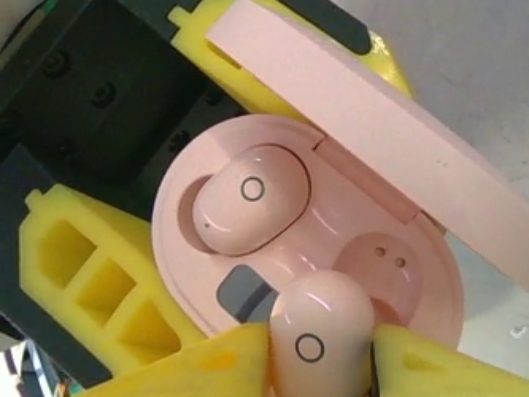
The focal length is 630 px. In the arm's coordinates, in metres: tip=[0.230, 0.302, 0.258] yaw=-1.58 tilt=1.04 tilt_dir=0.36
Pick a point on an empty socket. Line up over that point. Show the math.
Empty socket: at (386, 258)
Spot straight below the gripper: (321, 361)
Error right in the image: about 0.007 m
Error up in the image: about 0.017 m
Image right, in the arm's axes = (cos(yaw), sin(yaw)) = (cos(-1.58), sin(-1.58)) = (-0.009, -1.000)
Image up, in the arm's axes = (-sin(yaw), cos(yaw)) = (1.000, -0.009)
Move = error right * image right + error up * image up = 0.007 * (-0.009, -1.000) + 0.017 * (1.000, -0.009) = (0.017, -0.007) m
Goal = tip + move = (0.230, 0.302) + (0.017, -0.007) = (0.247, 0.295) m
Length of the move = sqrt(0.017^2 + (-0.007)^2) = 0.018 m
Lined up already (within 0.02 m)? 0.018 < 0.02, so yes
